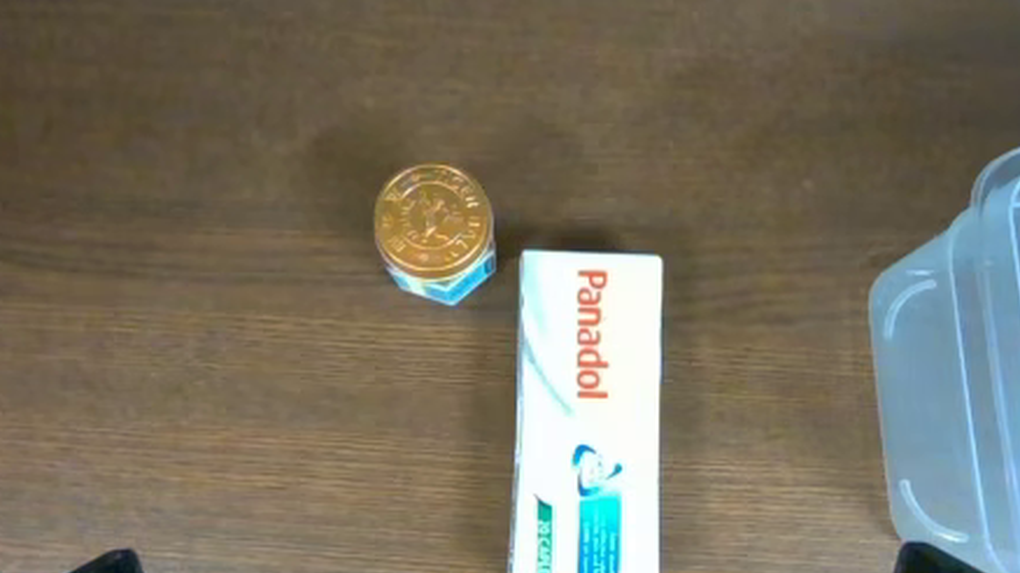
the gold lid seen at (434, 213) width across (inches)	1.5
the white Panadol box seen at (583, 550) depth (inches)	9.9
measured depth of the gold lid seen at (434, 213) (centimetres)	25.1
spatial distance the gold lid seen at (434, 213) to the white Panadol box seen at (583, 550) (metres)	0.122
